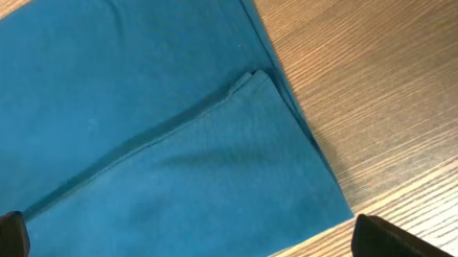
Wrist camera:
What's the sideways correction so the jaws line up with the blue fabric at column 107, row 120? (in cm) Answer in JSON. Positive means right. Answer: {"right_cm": -9.4}
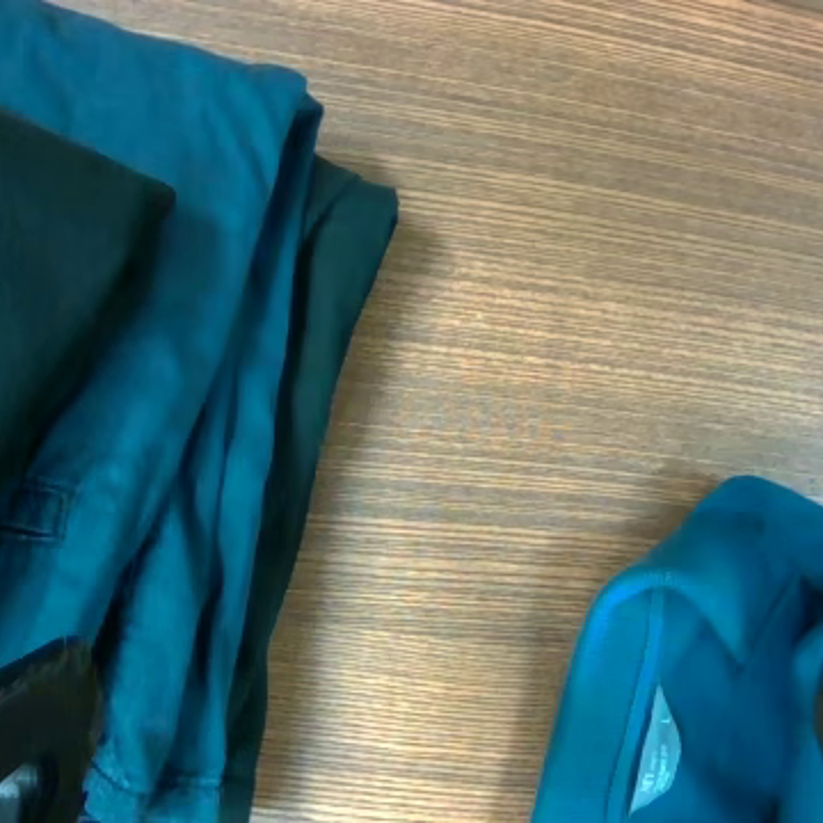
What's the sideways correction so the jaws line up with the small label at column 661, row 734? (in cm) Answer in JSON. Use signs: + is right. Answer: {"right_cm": 7.4}
